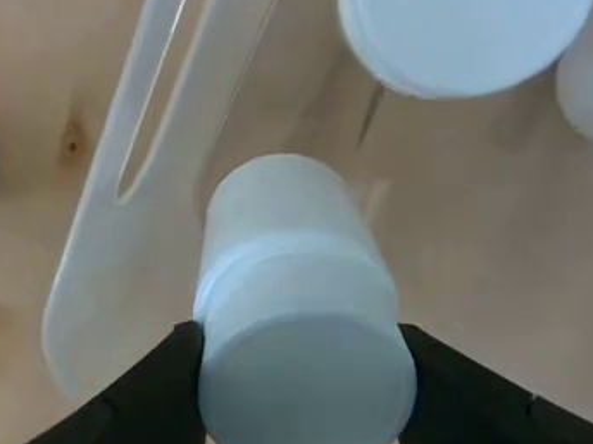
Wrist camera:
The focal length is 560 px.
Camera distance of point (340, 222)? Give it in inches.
4.4 in.
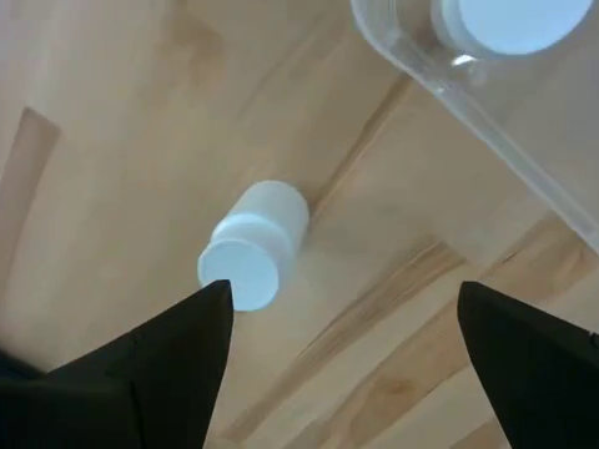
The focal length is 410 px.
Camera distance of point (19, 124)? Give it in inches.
9.6 in.
